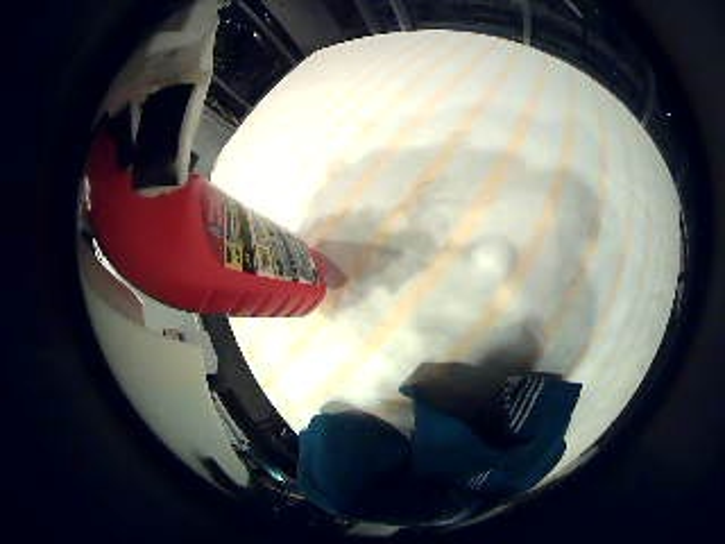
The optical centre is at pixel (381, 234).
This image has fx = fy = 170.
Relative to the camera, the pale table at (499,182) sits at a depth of 15.5 centimetres.
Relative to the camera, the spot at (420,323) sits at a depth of 14.1 centimetres.
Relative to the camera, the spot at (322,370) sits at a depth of 15.3 centimetres.
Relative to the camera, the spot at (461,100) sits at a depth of 20.5 centimetres.
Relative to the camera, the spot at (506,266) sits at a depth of 13.1 centimetres.
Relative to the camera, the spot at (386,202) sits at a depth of 19.1 centimetres.
